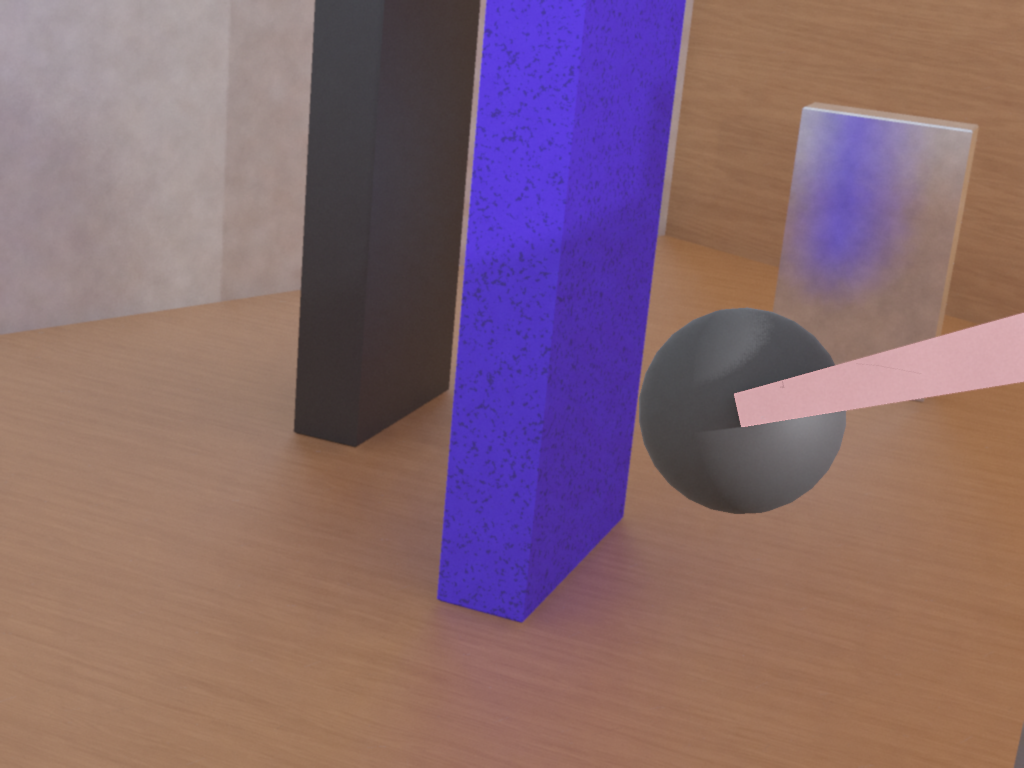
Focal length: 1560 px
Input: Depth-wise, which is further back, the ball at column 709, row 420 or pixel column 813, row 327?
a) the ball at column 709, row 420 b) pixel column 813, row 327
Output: b
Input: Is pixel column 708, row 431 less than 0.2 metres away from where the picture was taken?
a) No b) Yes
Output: a
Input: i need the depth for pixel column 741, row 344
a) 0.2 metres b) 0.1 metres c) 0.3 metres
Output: c
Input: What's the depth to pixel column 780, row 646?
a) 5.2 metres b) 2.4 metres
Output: b
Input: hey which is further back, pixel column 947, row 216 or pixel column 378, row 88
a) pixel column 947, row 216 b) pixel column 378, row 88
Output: a
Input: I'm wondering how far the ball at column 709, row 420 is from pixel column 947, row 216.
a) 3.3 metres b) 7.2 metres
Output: a
